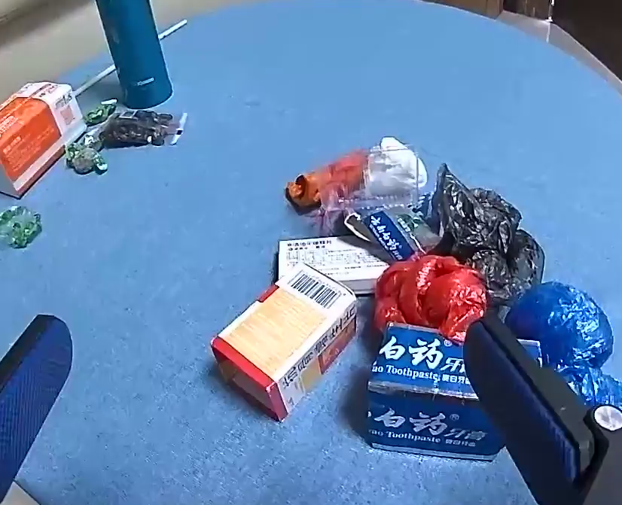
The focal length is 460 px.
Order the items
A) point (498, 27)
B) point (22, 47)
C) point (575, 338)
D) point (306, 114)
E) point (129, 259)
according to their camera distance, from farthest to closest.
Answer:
point (498, 27) → point (22, 47) → point (306, 114) → point (129, 259) → point (575, 338)

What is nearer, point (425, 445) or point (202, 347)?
point (425, 445)

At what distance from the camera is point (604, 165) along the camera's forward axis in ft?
1.321

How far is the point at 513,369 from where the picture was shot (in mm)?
92

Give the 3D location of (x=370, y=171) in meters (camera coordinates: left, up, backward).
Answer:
(-0.048, 0.064, -0.367)

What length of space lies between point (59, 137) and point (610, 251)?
559 mm

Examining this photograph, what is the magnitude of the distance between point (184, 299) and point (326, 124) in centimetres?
24.4

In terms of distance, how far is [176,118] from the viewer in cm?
49.6

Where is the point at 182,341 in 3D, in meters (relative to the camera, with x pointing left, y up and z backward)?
(0.087, -0.063, -0.307)

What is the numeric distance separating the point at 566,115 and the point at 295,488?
47.3 centimetres

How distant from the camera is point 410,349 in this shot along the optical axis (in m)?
0.237

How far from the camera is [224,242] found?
366mm

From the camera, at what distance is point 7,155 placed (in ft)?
1.262

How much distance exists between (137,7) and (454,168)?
1.244ft

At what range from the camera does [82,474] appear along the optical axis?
0.240 meters

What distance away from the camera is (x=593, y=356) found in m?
0.223

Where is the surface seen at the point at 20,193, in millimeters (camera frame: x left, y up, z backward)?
(304, 54, -416)

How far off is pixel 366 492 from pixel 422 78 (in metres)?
0.462

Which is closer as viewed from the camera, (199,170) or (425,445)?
(425,445)

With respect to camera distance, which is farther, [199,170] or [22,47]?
[22,47]

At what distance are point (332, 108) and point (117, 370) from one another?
348 millimetres

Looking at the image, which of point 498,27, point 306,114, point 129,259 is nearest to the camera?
point 129,259

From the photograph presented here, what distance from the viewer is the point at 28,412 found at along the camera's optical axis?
0.082 m
